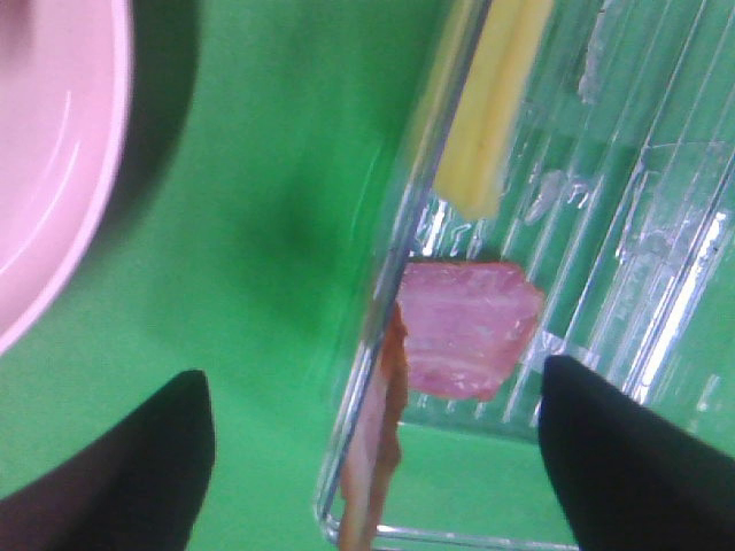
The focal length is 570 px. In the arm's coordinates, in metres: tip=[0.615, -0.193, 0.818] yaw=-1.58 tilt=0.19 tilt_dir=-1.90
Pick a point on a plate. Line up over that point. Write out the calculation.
Plate: pixel (64, 51)
Spot straight below the gripper: (368, 403)
Error right in the image ≈ -0.064 m
Error up in the image ≈ 0.063 m
Image right, in the arm's axes = (cos(yaw), sin(yaw)) = (cos(-1.58), sin(-1.58)) = (-0.009, -1.000)
Image up, in the arm's axes = (-sin(yaw), cos(yaw)) = (1.000, -0.009)
Move = error right * image right + error up * image up = -0.064 * (-0.009, -1.000) + 0.063 * (1.000, -0.009) = (0.064, 0.063) m
Goal = tip + move = (0.615, -0.193) + (0.064, 0.063) = (0.679, -0.130) m
Distance to move = sqrt(0.064^2 + 0.063^2) = 0.090 m
Lined up to begin with (within 0.02 m)? 0.090 >= 0.02, so no
